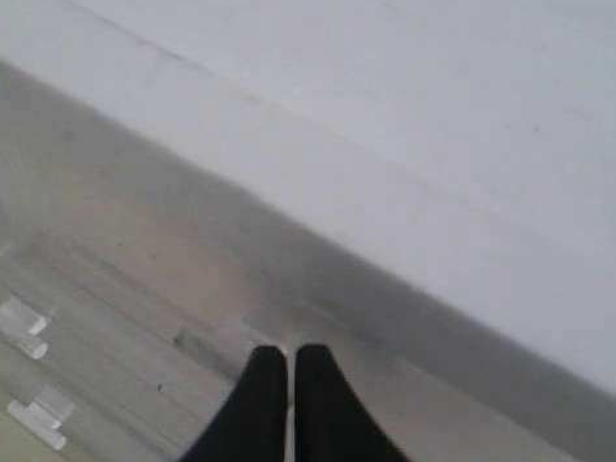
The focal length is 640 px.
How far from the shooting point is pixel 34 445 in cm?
29.5

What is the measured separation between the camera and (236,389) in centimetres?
9.7

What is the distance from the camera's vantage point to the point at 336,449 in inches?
3.20

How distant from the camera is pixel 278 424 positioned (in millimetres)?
90

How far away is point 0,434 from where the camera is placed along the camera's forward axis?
297 mm

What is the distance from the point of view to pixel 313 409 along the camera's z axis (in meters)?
0.09

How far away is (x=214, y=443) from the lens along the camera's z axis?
83 mm
